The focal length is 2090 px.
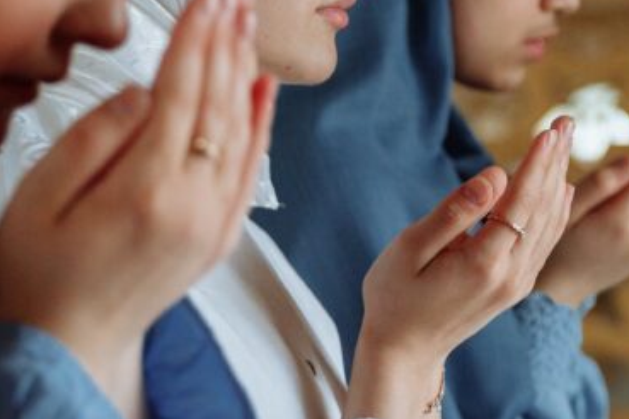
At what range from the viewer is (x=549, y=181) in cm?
142

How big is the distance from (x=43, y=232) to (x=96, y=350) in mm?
51

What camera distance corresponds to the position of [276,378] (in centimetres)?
127

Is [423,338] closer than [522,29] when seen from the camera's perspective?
Yes

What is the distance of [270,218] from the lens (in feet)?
5.74

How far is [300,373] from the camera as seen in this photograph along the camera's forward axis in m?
1.32

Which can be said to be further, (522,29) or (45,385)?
(522,29)

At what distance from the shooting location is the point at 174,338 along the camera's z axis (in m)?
0.91

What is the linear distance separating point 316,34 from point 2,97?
58cm

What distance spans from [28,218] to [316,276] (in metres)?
0.91

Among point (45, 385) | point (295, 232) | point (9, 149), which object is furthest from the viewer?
point (295, 232)

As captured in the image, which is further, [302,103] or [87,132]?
[302,103]

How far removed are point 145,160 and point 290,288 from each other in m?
0.56

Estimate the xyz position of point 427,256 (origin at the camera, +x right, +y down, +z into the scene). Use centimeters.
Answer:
(7, 3, 131)

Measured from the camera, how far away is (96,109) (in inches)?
32.3

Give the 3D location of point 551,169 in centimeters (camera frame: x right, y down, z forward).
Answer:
(16, -3, 142)

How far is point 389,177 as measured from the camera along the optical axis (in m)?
1.84

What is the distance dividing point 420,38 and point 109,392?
3.83 feet

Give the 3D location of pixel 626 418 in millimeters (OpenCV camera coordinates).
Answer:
(622, 417, 4248)

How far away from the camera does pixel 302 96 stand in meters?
1.84

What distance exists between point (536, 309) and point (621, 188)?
15 cm

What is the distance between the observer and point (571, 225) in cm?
193

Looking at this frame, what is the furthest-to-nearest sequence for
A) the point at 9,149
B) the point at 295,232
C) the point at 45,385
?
the point at 295,232, the point at 9,149, the point at 45,385
